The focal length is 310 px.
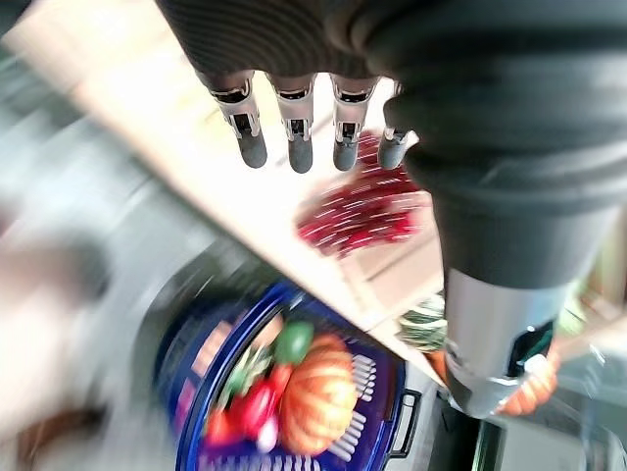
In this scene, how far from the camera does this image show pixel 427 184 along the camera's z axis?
6.3 cm

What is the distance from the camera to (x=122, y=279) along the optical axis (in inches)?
26.65

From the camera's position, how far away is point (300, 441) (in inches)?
24.15

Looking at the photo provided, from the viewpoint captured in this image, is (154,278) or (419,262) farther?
(154,278)

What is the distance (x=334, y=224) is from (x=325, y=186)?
0.199 feet

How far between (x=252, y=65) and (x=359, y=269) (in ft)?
1.457

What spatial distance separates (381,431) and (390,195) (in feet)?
1.770

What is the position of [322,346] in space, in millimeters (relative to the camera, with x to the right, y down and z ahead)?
(10, 211, 700)

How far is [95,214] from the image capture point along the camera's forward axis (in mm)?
636

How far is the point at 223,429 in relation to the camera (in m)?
0.588

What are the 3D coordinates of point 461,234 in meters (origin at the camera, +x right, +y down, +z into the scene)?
(0.029, -0.004, 0.062)

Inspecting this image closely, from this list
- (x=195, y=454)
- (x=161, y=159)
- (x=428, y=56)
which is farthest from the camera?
(x=195, y=454)

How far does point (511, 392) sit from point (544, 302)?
1.25 inches

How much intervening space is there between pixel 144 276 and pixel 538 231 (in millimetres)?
785

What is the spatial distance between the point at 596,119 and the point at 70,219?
77.8 centimetres

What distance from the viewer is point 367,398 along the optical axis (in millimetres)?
723

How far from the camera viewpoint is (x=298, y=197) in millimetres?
448

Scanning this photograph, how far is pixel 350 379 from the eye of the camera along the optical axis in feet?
2.165

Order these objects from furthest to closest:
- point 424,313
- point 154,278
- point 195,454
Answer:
point 154,278 → point 424,313 → point 195,454

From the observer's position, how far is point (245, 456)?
1.964 feet

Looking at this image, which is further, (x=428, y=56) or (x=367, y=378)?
(x=367, y=378)

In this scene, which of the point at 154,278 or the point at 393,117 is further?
the point at 154,278

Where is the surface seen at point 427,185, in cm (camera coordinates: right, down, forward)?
(2.2, -1.4, 6.3)
